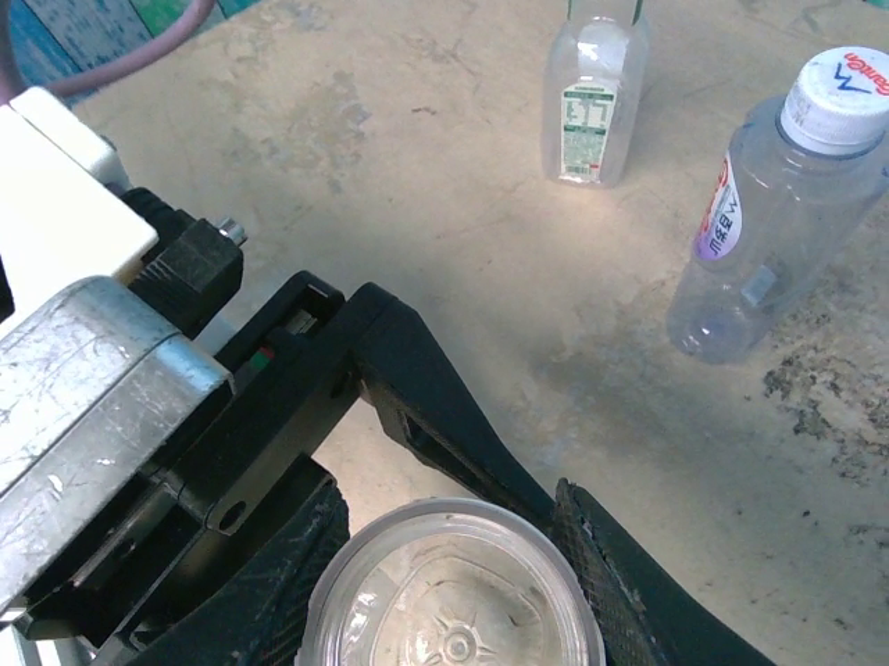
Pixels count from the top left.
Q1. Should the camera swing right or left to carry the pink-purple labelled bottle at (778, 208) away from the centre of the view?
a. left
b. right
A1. a

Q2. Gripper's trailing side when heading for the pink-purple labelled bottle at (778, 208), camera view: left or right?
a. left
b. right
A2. a

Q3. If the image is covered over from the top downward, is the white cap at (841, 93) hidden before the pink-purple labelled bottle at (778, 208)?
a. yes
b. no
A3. a

